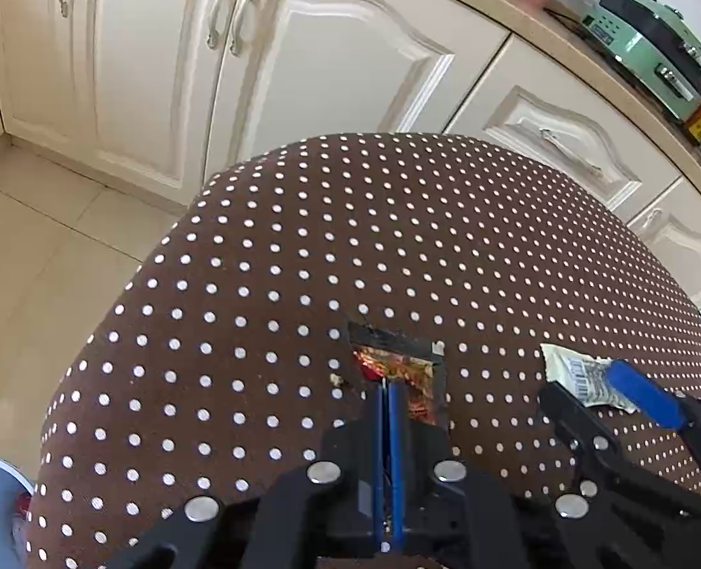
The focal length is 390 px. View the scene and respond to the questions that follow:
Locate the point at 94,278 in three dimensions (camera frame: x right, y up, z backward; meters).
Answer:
(-0.628, 0.020, -0.810)

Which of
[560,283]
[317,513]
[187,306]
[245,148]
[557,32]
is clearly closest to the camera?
[317,513]

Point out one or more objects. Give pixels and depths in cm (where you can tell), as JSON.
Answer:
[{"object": "small crumb", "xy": [338, 378], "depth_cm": 14.3}, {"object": "dark snack wrapper", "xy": [406, 374]}]

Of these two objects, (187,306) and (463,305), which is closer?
(187,306)

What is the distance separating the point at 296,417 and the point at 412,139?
0.196 metres

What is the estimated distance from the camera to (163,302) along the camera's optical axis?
5.37 inches

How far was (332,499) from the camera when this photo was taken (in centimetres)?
7.2

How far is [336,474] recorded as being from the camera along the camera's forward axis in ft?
0.247

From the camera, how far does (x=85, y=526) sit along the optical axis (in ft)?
0.278

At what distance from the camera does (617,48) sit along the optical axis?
507mm

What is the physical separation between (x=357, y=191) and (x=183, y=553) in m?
0.181

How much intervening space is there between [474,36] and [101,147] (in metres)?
0.882

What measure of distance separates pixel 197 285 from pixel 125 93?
0.792 m

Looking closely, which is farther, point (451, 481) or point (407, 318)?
point (407, 318)

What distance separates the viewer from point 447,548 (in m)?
0.061

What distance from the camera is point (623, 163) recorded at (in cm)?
53.2

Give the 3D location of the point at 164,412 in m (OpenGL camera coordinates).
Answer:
(-0.063, -0.042, -0.116)

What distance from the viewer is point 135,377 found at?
119mm
